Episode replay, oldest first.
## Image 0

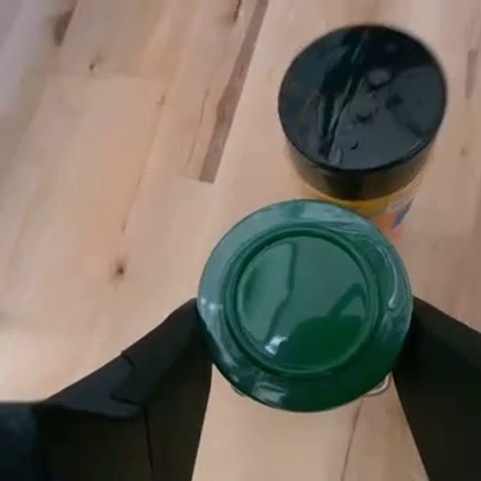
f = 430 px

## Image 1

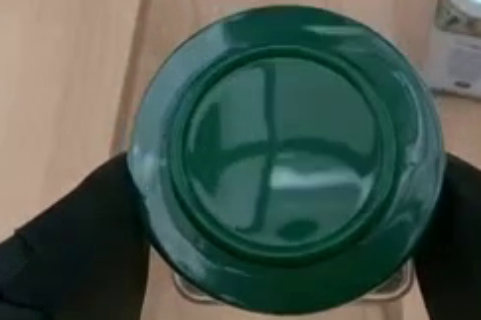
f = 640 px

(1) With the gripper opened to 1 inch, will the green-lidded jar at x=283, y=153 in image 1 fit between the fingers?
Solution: no
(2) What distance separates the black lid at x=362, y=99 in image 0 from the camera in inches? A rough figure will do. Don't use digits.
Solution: four inches
